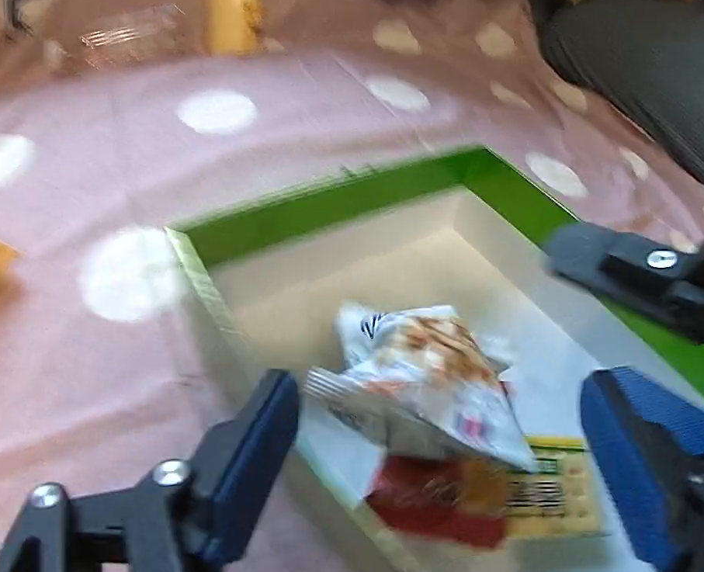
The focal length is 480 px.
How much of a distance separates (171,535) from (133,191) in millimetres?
284

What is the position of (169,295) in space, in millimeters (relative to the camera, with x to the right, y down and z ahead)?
(-103, 6, 254)

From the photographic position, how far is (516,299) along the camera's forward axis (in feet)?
0.97

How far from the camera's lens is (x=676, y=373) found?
222 millimetres

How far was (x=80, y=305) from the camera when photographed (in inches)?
9.34

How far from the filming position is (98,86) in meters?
0.39

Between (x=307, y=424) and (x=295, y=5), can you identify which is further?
(x=295, y=5)

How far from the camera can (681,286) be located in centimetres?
8.1

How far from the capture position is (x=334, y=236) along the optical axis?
0.853ft

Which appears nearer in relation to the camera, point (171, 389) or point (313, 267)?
point (171, 389)

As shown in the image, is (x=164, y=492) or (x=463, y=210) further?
(x=463, y=210)

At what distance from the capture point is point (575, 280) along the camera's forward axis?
0.362ft

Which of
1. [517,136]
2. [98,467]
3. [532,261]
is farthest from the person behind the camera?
[517,136]

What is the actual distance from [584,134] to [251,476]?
1.955ft

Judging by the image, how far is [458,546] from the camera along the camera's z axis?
184 millimetres

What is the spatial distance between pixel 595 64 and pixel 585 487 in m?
0.70

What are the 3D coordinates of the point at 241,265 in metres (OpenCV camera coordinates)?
(-0.055, -0.009, 0.231)

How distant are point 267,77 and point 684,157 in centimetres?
59.4

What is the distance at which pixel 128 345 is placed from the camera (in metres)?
0.23

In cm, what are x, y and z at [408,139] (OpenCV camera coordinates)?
(4.9, -13.2, 41.2)

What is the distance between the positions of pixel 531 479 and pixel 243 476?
15.5 cm

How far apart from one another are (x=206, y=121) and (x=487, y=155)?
9.25 inches

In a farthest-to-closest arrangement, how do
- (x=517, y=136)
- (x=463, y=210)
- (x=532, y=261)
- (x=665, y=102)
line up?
1. (x=665, y=102)
2. (x=517, y=136)
3. (x=463, y=210)
4. (x=532, y=261)
